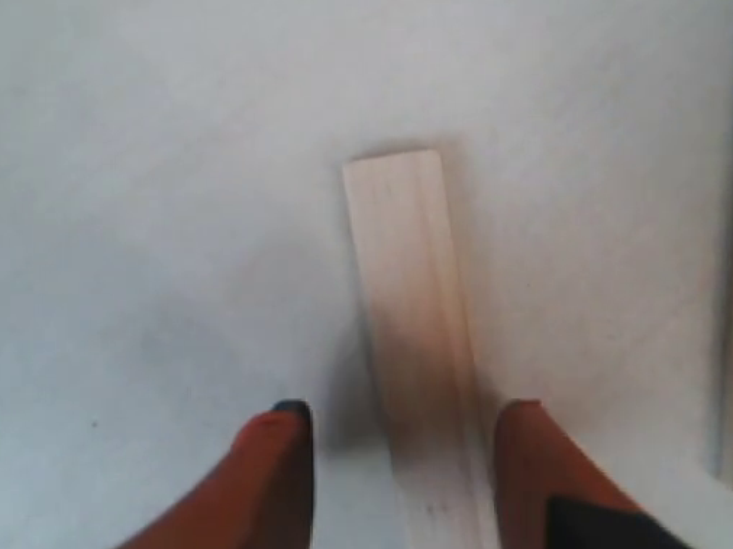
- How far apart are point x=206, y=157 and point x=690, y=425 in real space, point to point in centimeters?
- Approximately 10.3 cm
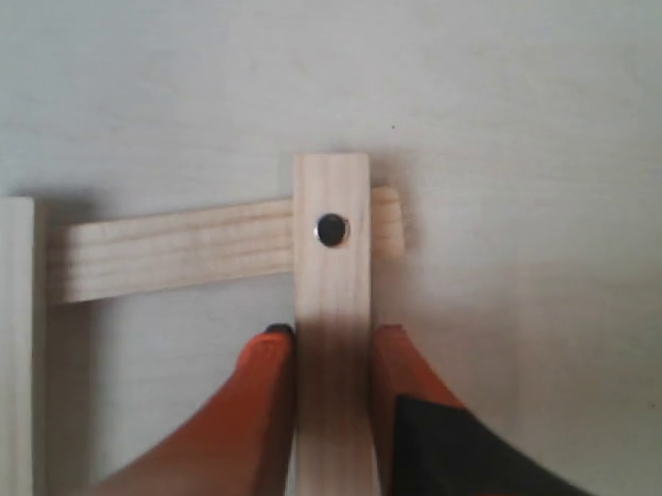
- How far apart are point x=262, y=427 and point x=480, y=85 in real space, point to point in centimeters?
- Approximately 10.2 cm
